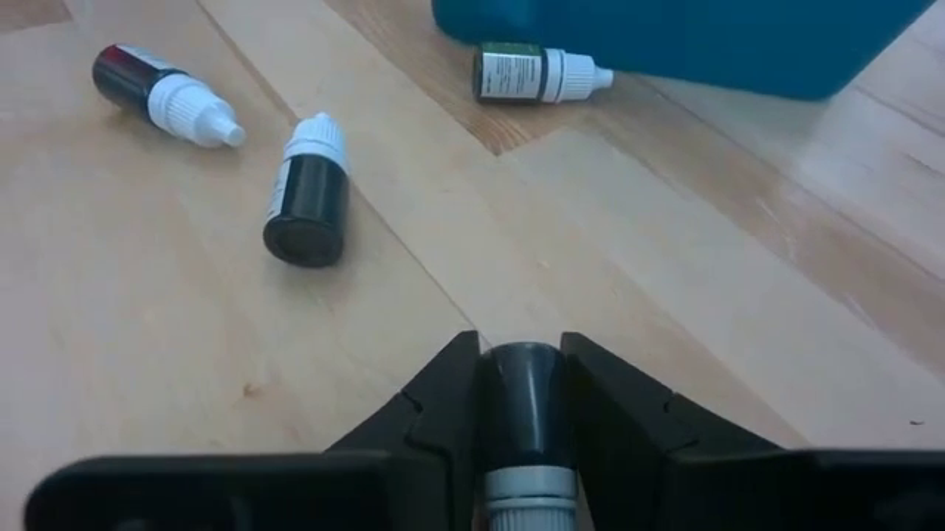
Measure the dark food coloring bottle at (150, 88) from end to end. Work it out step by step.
Real size: about 4.5 cm
Edge pixels: (96, 58), (243, 139)
Size in the image = sqrt((243 - 96)^2 + (139 - 58)^2) = 168 px
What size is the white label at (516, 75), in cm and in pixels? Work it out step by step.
Real size: about 1.9 cm
Edge pixels: (483, 74), (541, 77)
Size in the image = sqrt((541 - 483)^2 + (77 - 74)^2) = 58 px
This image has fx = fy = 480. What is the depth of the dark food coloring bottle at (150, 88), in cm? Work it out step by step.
Depth = focal length * real size / size in the image = 480 * 4.5 / 168 = 12.9 cm
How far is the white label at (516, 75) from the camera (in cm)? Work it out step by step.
Depth = focal length * real size / size in the image = 480 * 1.9 / 58 = 15.7 cm
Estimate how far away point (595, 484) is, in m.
0.083
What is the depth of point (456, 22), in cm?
18.2
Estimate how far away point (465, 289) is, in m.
0.120
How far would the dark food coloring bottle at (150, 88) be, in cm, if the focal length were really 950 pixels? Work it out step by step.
Depth = focal length * real size / size in the image = 950 * 4.5 / 168 = 25.4 cm
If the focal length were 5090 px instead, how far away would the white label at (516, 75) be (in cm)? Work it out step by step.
Depth = focal length * real size / size in the image = 5090 * 1.9 / 58 = 166.7 cm
